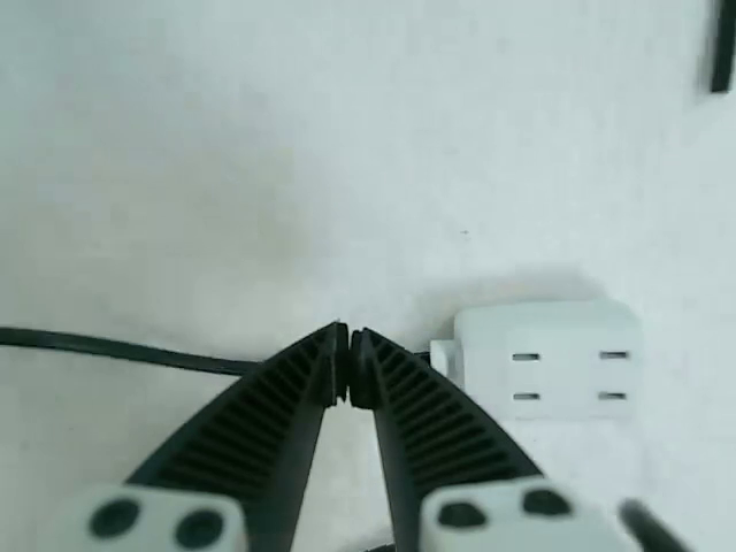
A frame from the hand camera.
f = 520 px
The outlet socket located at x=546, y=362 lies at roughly 0.15 m from the camera.
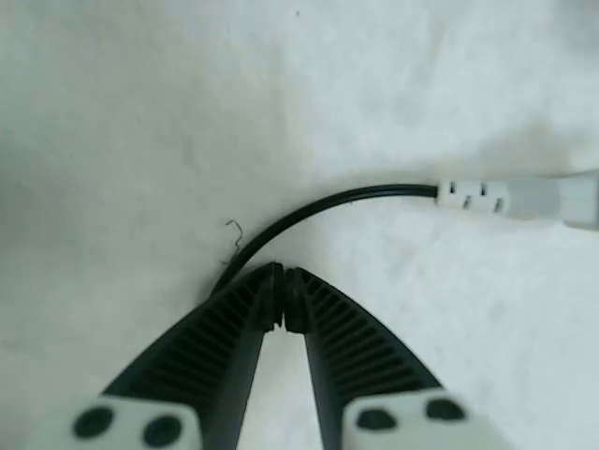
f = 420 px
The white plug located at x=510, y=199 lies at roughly 0.11 m from the camera.
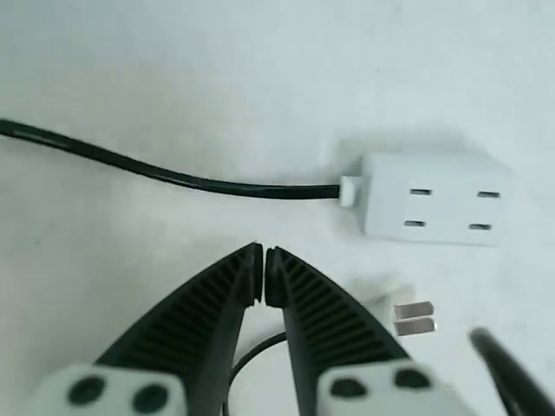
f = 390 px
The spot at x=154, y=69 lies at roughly 0.15 m from the camera.
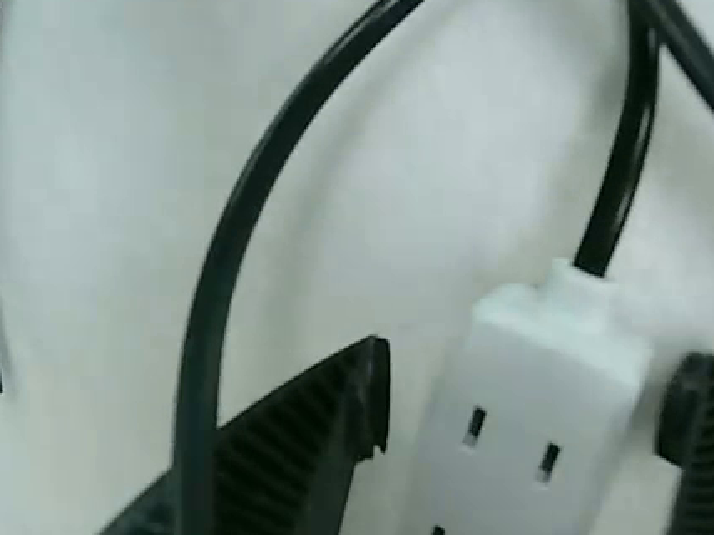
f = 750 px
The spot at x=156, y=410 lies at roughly 0.19 m from the camera.
